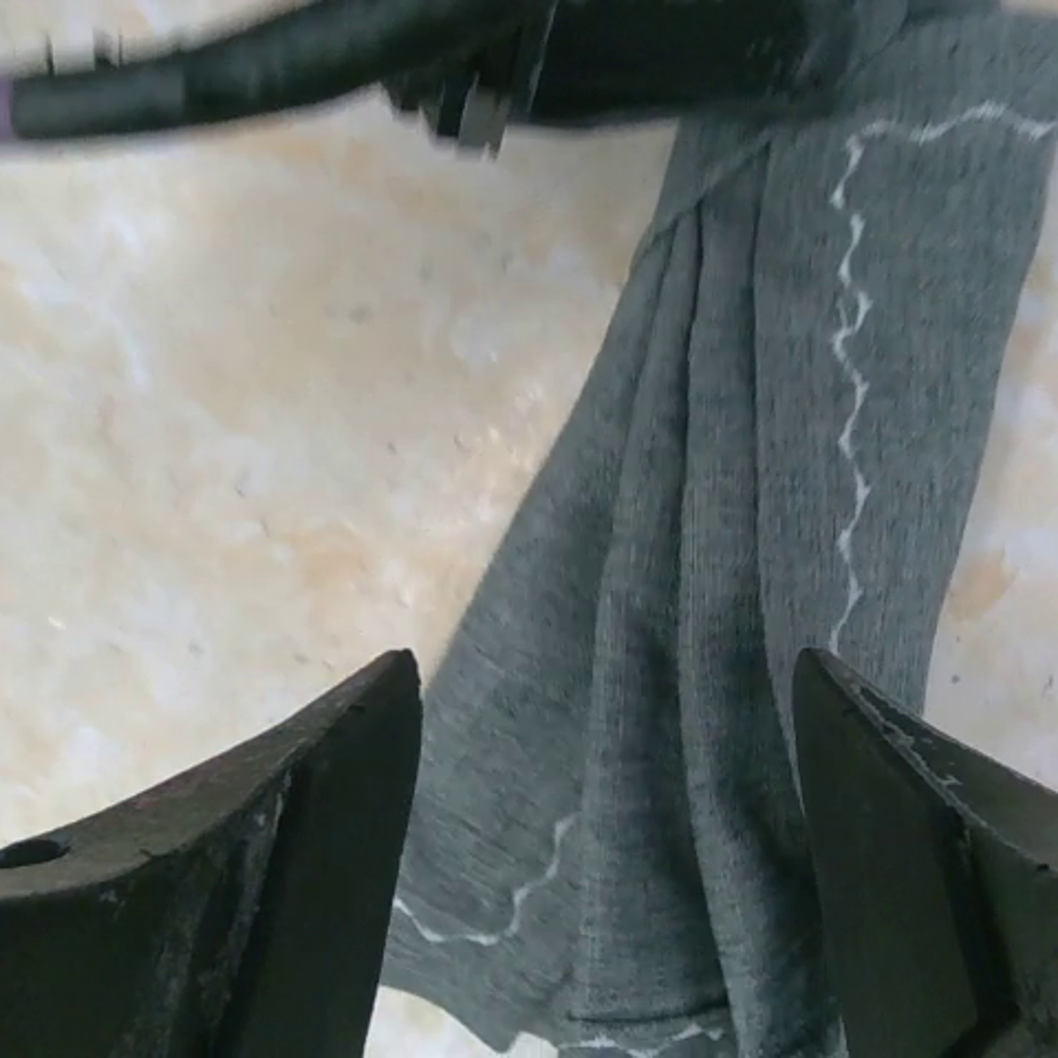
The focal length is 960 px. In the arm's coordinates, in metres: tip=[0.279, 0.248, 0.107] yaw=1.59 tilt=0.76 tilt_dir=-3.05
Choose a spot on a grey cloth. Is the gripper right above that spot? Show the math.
Grey cloth: at (737, 530)
Spot straight below the gripper: (630, 594)
Error right in the image ≈ 0.023 m
Error up in the image ≈ 0.015 m
Image right, in the arm's axes = (cos(yaw), sin(yaw)) = (cos(1.59), sin(1.59)) = (-0.019, 1.000)
Image up, in the arm's axes = (-sin(yaw), cos(yaw)) = (-1.000, -0.019)
Move = error right × image right + error up × image up = 0.023 × (-0.019, 1.000) + 0.015 × (-1.000, -0.019) = (-0.015, 0.023) m
Target = tip + move = (0.279, 0.248) + (-0.015, 0.023) = (0.264, 0.271) m
Length of the move = √((-0.015)² + 0.023²) = 0.027 m
Lined up (within 0.02 m)? 0.027 ≥ 0.02, so no
